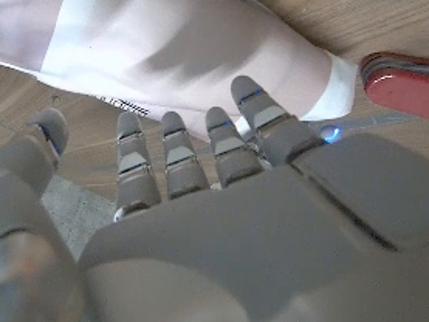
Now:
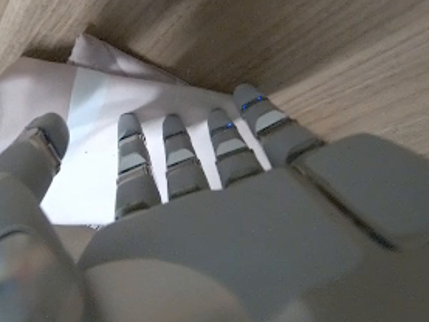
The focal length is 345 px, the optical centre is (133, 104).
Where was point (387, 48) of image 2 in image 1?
out of view
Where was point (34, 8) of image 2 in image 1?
out of view
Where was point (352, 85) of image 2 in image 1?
out of view
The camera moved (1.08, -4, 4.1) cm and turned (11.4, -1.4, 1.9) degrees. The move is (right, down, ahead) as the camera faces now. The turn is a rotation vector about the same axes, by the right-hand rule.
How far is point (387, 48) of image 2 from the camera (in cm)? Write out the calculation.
Match in image 1: out of view, so can't triangulate
Depth ≈ 16.0 cm
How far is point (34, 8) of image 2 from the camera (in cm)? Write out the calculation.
Match in image 1: out of view, so can't triangulate
Depth ≈ 20.2 cm
